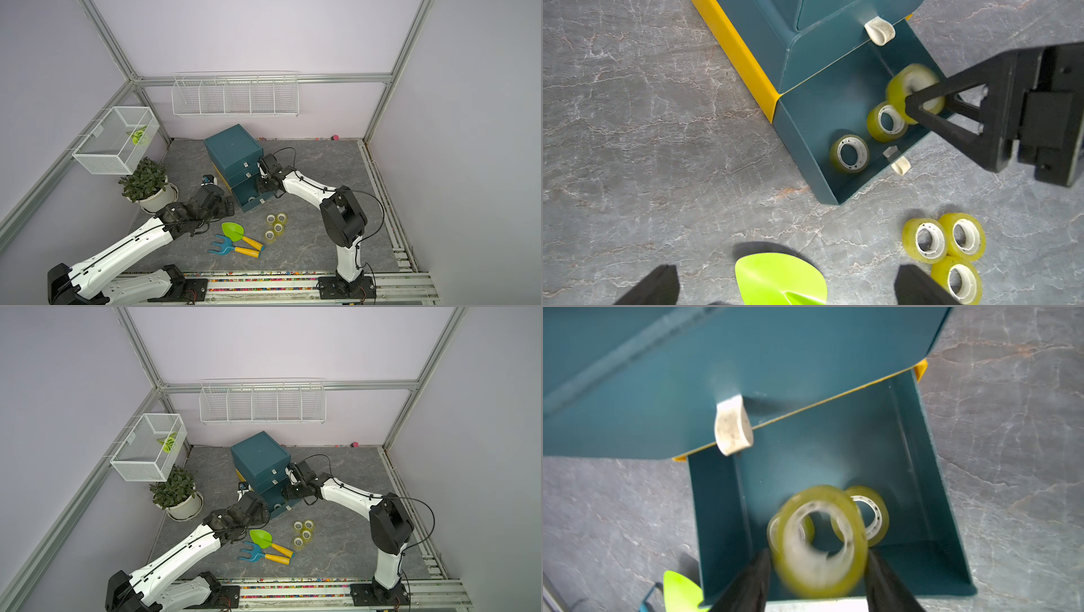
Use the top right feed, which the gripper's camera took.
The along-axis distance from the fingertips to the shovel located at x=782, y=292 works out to 3.4 in.
